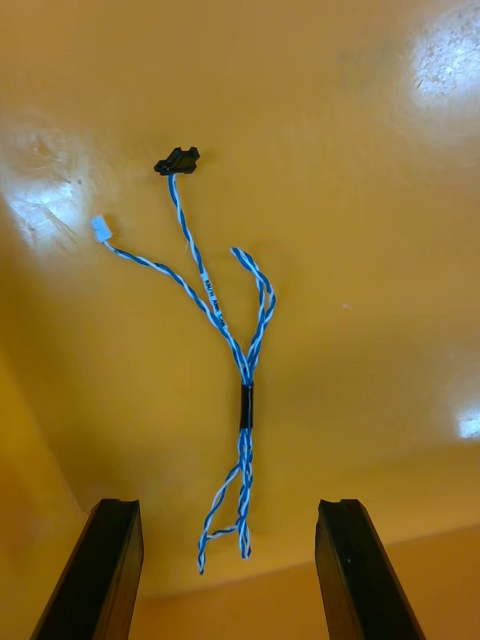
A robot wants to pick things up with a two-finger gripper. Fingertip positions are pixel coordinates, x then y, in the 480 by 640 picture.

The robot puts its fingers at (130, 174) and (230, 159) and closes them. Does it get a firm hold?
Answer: Yes

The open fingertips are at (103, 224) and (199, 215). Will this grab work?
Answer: No

